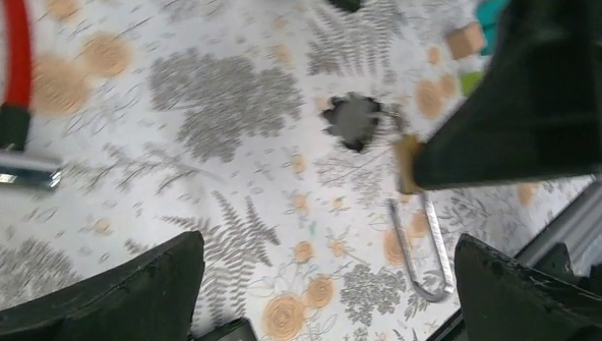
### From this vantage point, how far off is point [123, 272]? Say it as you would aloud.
Eleven centimetres

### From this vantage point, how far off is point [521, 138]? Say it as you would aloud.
Eighteen centimetres

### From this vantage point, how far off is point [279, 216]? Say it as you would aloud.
Thirty-seven centimetres

